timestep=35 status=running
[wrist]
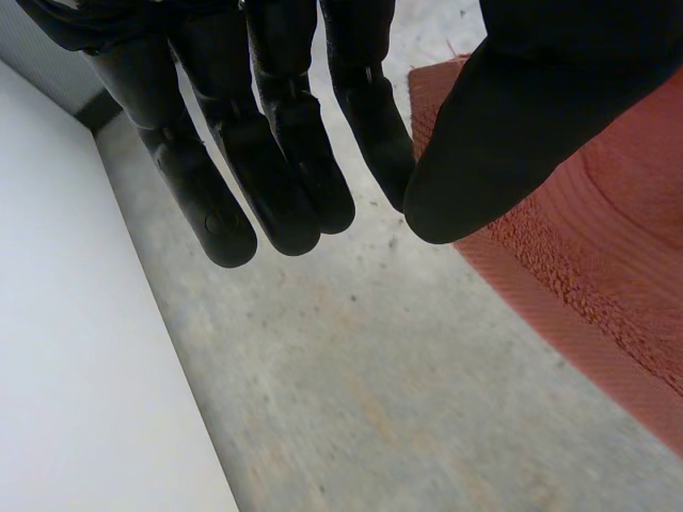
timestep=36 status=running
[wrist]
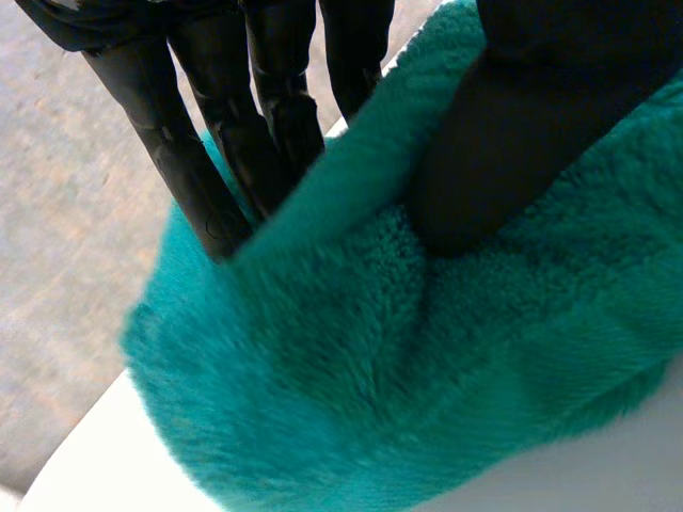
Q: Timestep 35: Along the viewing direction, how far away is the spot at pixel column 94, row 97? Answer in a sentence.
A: From the lens, the spot at pixel column 94, row 97 is about 1131 mm away.
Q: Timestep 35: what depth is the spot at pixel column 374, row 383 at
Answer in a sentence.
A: Measured from the camera, the spot at pixel column 374, row 383 is 562 mm away.
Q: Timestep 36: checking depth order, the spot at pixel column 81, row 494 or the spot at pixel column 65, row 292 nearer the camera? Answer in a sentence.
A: Out of the spot at pixel column 81, row 494 and the spot at pixel column 65, row 292, closest to the camera is the spot at pixel column 81, row 494.
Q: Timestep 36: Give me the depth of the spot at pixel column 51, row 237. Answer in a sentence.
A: Along the camera's viewing axis, the spot at pixel column 51, row 237 is 442 mm out.
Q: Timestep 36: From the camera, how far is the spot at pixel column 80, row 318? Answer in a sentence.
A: The spot at pixel column 80, row 318 appears at a camera distance of 463 mm.
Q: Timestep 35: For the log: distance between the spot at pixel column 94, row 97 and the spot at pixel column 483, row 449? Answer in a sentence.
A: The distance of the spot at pixel column 94, row 97 from the spot at pixel column 483, row 449 is about 1252 mm.
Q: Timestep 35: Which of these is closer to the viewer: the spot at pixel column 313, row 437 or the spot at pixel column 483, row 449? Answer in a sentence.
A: Of the two, the spot at pixel column 313, row 437 and the spot at pixel column 483, row 449, the one nearest the camera is the spot at pixel column 483, row 449.
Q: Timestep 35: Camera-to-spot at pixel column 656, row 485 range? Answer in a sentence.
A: The range from the camera to the spot at pixel column 656, row 485 is 403 mm.
